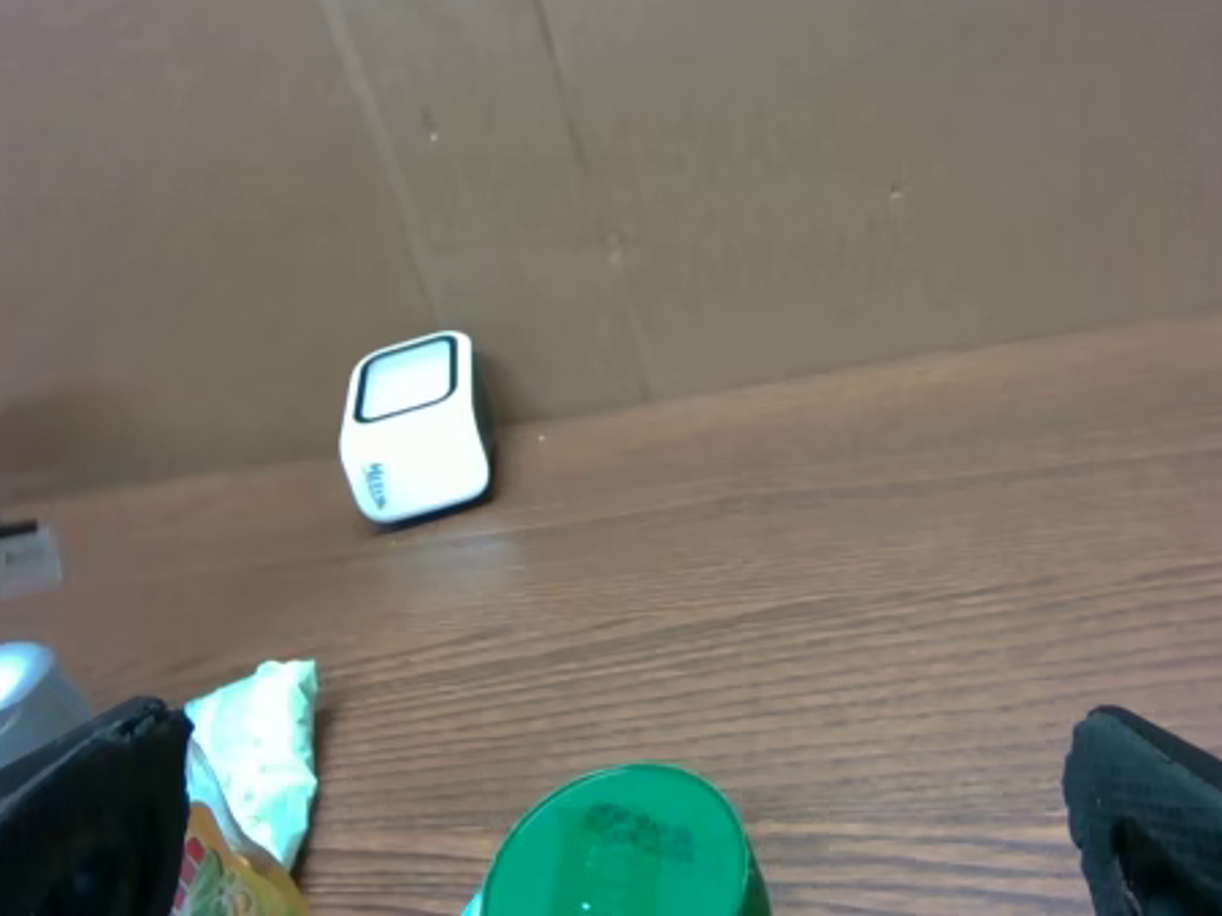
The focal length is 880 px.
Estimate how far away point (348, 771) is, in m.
0.382
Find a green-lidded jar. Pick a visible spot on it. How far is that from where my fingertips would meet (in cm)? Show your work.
Where the fingertips would meet: pixel (646, 747), depth: about 9.5 cm
Green-lidded jar: pixel (629, 846), depth: about 20.9 cm
Forward = object depth - fingertip depth = 20.9 - 9.5 = 11.4 cm
Right of the fingertips: about -0.4 cm
Down from the fingertips: about 6.6 cm
Straight-line distance = sqrt(forward^2 + right^2 + down^2) = sqrt(11.4^2 + (-0.4)^2 + 6.6^2) = 13.2 cm
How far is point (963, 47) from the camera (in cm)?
51.7
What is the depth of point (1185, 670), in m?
0.314
